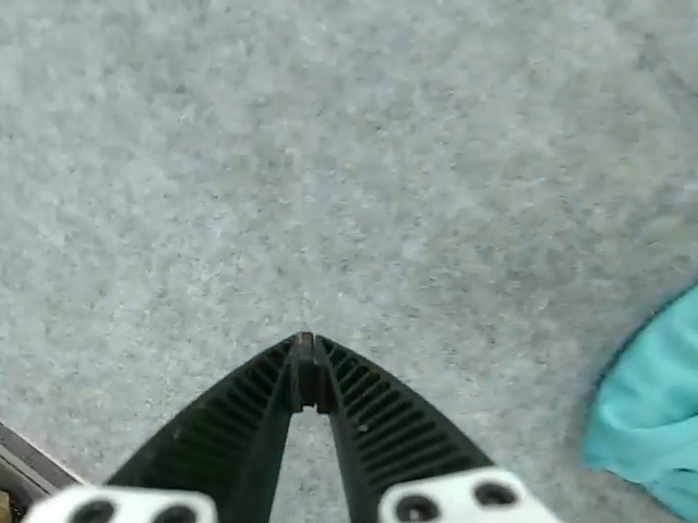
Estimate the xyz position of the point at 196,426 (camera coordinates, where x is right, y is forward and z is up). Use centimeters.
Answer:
(-2.6, 9.2, -3.1)

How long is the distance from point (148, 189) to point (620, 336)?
20.6 centimetres

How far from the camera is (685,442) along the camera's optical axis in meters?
0.196

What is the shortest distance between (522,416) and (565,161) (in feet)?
0.367

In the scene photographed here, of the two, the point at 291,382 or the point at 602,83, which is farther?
the point at 602,83

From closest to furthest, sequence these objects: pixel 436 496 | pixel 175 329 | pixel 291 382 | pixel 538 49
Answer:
pixel 436 496
pixel 291 382
pixel 538 49
pixel 175 329

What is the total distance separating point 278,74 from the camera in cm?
19.0

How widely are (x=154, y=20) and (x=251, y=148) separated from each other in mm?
58

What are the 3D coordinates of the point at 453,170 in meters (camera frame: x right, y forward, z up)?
(0.046, 0.197, 0.034)

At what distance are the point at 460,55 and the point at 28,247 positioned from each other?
19.1 centimetres

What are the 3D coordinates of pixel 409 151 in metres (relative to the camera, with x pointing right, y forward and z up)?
(0.029, 0.195, 0.041)

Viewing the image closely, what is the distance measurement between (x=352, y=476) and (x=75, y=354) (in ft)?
0.592

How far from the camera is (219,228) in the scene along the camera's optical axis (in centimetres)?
20.6

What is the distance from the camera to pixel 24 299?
0.705 ft

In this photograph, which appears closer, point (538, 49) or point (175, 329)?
point (538, 49)

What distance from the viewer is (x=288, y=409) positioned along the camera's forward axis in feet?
0.381

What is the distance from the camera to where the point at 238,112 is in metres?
0.194

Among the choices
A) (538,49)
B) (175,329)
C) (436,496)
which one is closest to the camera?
(436,496)

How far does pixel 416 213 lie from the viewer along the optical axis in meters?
0.201

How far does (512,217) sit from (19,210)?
202mm

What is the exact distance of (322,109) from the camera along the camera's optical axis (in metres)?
0.193

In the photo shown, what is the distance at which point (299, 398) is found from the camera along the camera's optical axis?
119 millimetres

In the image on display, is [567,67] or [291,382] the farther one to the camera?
[567,67]
